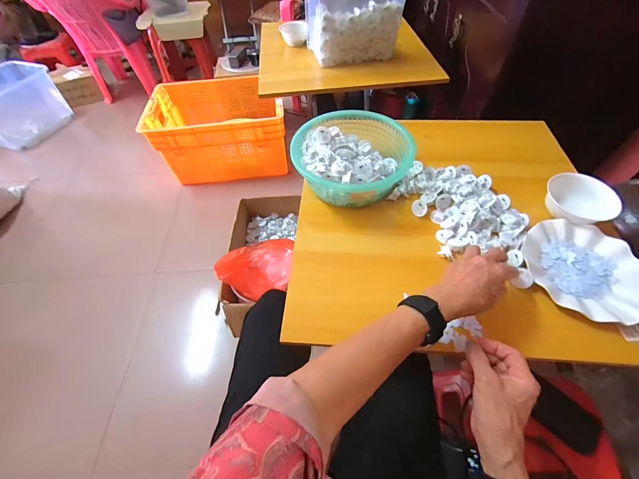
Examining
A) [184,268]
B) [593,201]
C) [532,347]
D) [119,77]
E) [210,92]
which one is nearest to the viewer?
[532,347]

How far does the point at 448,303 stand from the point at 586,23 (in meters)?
1.278

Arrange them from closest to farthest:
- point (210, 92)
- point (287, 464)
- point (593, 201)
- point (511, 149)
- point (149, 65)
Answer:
point (287, 464)
point (593, 201)
point (511, 149)
point (210, 92)
point (149, 65)

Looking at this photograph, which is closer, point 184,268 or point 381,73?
point 381,73

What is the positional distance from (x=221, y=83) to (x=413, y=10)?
1017mm

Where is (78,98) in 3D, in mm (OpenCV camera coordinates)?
(-1507, -885, 1785)

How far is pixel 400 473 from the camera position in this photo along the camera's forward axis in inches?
16.23

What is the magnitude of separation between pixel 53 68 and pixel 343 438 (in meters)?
2.549

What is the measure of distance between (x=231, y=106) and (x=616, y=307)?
1590mm

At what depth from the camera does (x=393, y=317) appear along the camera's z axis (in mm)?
334

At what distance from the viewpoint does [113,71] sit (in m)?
1.991

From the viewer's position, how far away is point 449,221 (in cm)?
54.0

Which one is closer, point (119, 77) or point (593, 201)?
point (593, 201)

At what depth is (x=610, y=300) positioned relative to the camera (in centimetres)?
44.8

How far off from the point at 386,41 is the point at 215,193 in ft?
3.338

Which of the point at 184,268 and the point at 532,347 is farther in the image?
the point at 184,268

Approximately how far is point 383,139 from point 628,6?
939mm

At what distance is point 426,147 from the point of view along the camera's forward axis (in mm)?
750

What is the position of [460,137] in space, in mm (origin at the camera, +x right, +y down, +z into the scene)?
(365, -265, 738)

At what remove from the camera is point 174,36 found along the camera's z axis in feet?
5.213

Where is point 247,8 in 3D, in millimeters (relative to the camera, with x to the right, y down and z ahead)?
(-556, -1787, 2205)

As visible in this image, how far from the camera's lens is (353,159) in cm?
57.5

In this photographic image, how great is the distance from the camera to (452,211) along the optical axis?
1.825 ft
